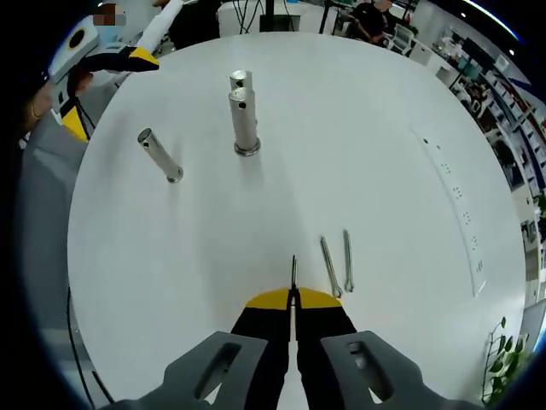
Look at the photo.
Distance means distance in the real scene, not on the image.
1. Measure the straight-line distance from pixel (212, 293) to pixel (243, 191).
0.090 m
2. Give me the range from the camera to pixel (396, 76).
0.292 m
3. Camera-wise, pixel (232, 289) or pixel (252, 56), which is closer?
Pixel (232, 289)
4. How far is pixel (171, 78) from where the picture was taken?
0.226 m
